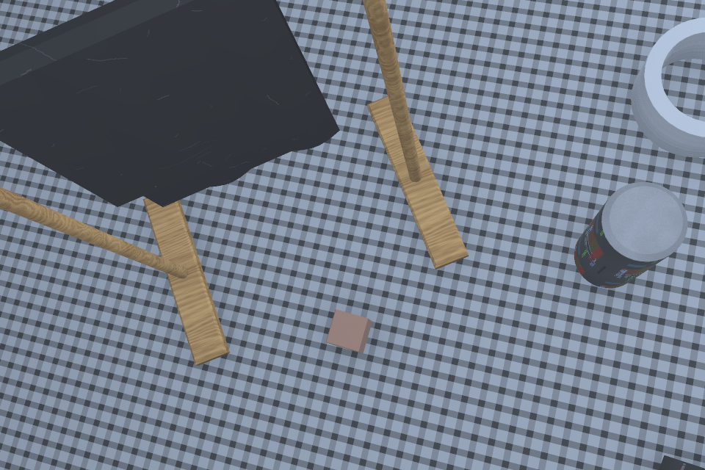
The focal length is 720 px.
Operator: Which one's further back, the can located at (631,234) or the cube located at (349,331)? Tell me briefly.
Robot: The cube, I'd say.
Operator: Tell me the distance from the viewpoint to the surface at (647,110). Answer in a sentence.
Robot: Its depth is about 57.8 centimeters.
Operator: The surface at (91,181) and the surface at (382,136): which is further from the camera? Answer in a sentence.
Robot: The farther one is the surface at (382,136).
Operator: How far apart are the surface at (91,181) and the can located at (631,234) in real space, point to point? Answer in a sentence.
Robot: They're about 32.9 centimeters apart.
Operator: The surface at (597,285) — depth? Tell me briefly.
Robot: Depth: 57.9 centimeters.
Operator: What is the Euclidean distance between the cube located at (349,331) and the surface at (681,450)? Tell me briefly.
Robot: Approximately 27.2 centimeters.
